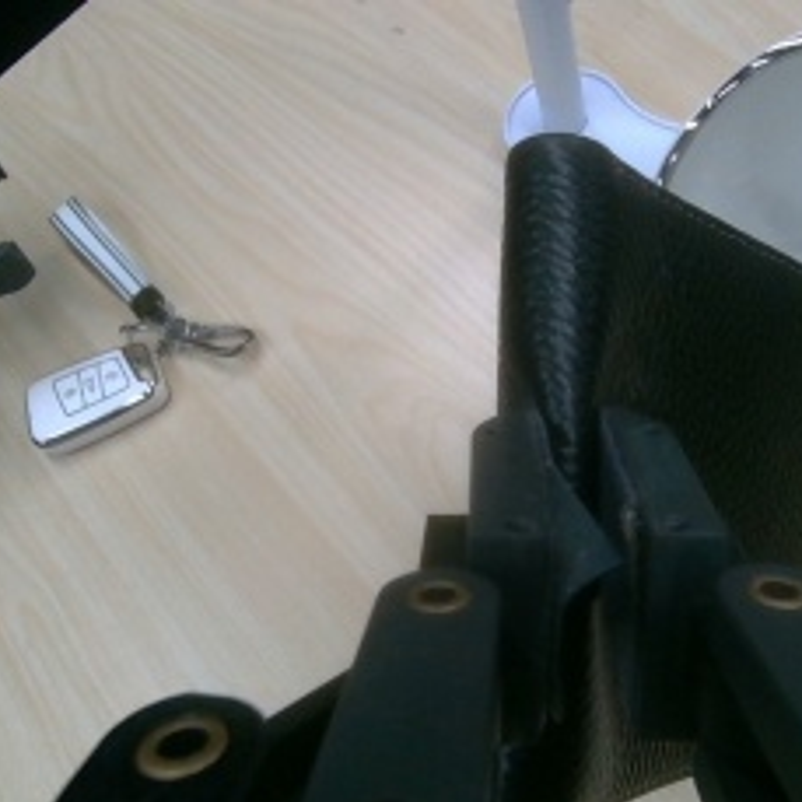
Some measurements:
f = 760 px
### I'd like the real length of the fob located at column 92, row 397, please.
about 0.065 m

### Report the depth value at the fob located at column 92, row 397.
about 0.357 m

